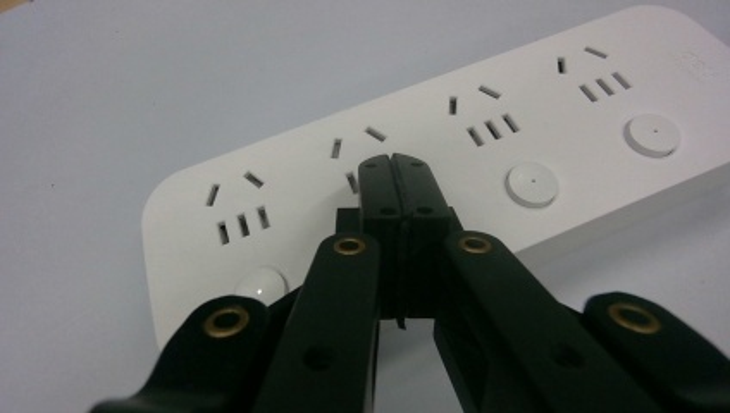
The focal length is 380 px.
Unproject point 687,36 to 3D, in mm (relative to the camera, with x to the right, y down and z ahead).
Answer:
(114, -60, 131)

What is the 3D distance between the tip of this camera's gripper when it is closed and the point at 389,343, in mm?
46

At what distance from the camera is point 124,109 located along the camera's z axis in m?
0.185

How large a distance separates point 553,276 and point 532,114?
56 mm

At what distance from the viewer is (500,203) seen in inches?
4.37

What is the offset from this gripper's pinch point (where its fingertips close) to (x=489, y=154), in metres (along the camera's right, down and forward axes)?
(0.030, -0.019, 0.007)

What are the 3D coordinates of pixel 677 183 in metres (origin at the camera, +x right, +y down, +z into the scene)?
(0.092, -0.007, 0.109)

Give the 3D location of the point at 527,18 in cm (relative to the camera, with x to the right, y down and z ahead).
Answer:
(8.2, -9.5, 18.7)

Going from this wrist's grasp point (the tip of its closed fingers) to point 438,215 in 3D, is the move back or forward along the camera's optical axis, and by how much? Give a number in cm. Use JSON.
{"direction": "back", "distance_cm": 3.2}

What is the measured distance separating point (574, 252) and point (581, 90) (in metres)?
0.056

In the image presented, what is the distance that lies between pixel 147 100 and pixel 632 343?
211 millimetres

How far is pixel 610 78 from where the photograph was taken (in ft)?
0.417

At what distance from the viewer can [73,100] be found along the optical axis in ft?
0.626

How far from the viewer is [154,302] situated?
10.6cm

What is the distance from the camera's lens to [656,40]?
0.132 meters

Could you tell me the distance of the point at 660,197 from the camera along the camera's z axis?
0.379ft

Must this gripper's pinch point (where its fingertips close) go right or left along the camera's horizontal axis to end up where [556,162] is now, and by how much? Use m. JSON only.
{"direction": "right", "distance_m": 0.049}

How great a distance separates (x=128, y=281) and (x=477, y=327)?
0.137m

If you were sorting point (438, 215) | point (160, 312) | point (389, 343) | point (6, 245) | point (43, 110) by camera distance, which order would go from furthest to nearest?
point (43, 110) → point (6, 245) → point (389, 343) → point (160, 312) → point (438, 215)

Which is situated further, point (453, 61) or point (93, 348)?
point (453, 61)

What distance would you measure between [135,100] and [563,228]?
0.654ft

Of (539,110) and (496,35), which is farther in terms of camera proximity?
(496,35)

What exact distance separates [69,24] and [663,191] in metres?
0.305

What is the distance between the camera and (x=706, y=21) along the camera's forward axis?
0.175 m

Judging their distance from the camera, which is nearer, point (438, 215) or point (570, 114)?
point (438, 215)

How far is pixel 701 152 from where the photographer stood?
0.368ft

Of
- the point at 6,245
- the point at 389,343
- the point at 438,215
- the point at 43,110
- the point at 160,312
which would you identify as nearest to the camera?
the point at 438,215
